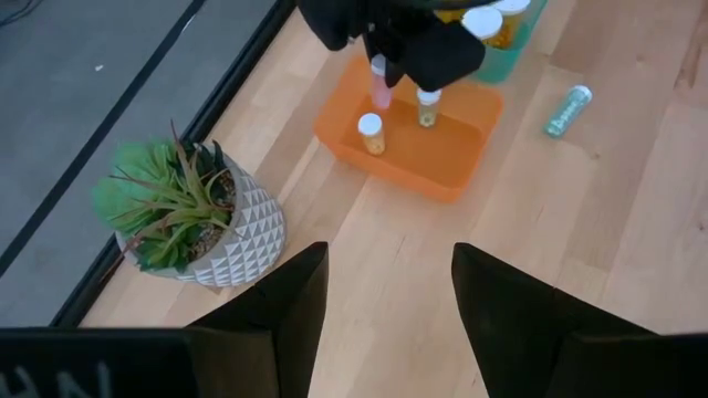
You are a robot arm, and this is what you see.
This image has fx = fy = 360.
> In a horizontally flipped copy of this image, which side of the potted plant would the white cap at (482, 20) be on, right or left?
left
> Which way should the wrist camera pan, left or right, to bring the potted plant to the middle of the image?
left
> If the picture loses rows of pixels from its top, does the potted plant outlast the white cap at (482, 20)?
yes
